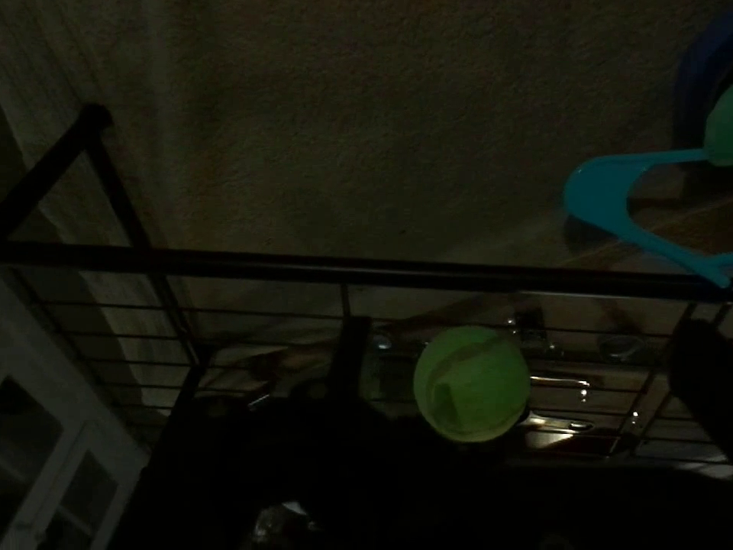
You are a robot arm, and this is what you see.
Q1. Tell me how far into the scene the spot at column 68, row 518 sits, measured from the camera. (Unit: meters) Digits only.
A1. 2.501

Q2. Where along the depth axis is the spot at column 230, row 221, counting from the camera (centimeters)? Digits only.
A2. 46.5

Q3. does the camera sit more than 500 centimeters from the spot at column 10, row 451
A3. no

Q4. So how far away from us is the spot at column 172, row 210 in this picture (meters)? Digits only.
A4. 0.465

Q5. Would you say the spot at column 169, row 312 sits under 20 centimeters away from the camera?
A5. no

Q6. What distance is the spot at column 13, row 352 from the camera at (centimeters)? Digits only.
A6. 220.6

